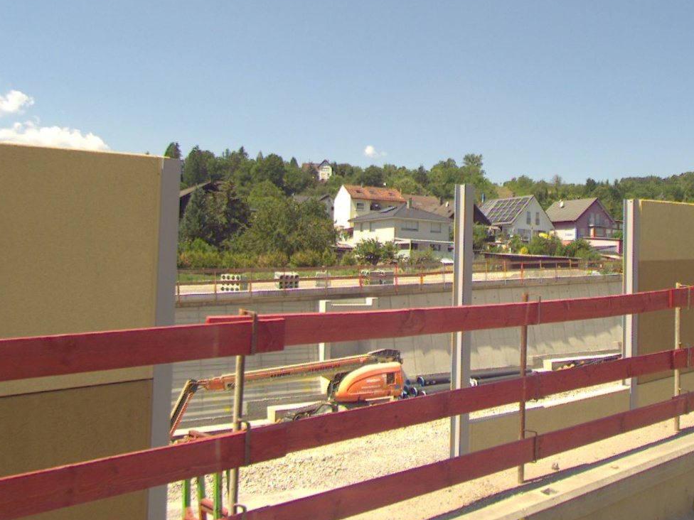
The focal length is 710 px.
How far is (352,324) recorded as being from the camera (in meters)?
36.8

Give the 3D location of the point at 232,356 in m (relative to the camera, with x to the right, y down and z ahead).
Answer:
(-5.06, 4.15, 32.21)

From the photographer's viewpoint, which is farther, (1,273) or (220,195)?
(220,195)

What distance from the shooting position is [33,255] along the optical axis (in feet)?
24.8

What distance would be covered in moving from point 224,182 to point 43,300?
73.5 m

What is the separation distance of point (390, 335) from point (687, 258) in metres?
23.2

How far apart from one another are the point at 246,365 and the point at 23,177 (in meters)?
25.6

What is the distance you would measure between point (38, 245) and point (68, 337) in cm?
99

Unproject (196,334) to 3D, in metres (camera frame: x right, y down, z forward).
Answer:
(-6.50, 3.10, 31.47)

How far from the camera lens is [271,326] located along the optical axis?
33729 millimetres

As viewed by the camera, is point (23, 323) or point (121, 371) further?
point (121, 371)

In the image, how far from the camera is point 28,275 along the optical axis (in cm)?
753

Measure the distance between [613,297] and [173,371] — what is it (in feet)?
90.2

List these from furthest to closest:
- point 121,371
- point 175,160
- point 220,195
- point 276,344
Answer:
point 220,195
point 276,344
point 121,371
point 175,160

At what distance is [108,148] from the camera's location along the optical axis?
26.2 feet

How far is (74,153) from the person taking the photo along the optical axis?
7.79 m

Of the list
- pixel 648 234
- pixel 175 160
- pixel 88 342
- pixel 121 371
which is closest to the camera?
pixel 88 342

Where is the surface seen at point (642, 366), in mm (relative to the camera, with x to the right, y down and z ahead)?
(6143, 2138, 14337)

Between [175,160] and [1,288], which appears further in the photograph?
[175,160]

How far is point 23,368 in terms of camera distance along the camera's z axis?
7.48 m

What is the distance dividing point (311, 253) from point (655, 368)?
50.4m

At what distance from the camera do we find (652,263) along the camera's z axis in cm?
1455

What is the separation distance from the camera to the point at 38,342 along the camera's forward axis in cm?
756
